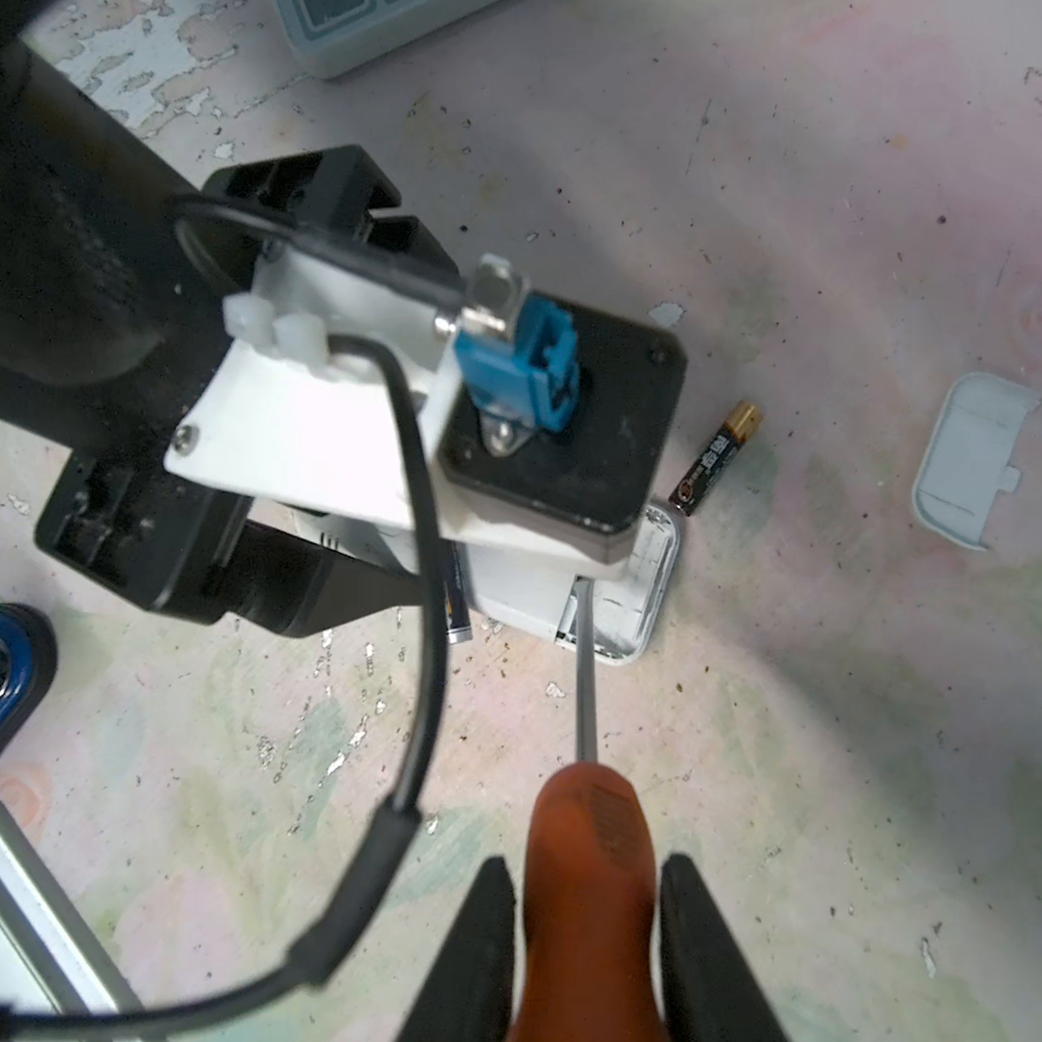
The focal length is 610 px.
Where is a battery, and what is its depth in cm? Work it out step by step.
Location: (741, 422)
Edge pixels: (677, 509), (755, 405)
Size in the image = √((755 − 677)² + (509 − 405)²) = 130 px
Actual size ≈ 4.5 cm
Distance from the camera = focal length × actual size / size in the image = 610 × 4.5 / 130 = 21.1 cm
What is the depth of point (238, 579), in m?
0.144
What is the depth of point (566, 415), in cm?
8.8
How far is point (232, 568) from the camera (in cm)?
14.5
